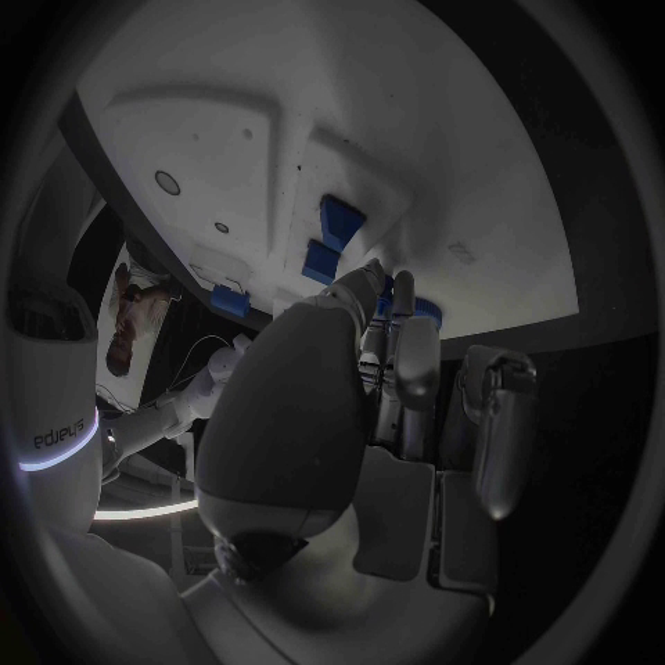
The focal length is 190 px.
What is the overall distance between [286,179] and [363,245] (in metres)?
0.06

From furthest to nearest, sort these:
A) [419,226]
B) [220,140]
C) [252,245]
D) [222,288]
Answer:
[222,288]
[252,245]
[419,226]
[220,140]

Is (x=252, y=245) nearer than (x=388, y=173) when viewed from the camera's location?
No

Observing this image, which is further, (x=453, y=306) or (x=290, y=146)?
(x=453, y=306)

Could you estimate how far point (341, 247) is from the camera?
0.299 ft

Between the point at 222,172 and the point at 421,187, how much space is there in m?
0.11

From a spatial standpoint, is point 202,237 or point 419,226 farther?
point 202,237

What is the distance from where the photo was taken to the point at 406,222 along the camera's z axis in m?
0.10

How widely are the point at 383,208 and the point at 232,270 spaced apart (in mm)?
179

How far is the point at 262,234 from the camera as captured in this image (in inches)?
5.09

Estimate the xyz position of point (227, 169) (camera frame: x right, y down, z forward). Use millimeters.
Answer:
(-59, -72, 79)

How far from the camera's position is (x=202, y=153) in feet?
0.22

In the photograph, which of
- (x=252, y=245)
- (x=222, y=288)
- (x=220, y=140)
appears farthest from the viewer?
(x=222, y=288)

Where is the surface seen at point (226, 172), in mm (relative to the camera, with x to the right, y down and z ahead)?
(-61, -72, 81)

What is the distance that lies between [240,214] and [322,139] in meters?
0.08

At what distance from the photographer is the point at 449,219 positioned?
3.29 inches

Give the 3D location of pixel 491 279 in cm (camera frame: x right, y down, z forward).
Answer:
(11.1, -3.1, 10.6)

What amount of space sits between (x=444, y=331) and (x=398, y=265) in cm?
12.4

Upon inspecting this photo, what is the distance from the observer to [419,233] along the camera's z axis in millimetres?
100

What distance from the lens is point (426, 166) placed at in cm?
6.5

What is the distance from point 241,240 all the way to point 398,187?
0.13 m

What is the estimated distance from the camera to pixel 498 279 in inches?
4.07

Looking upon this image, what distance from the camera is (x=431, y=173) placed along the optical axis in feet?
0.22
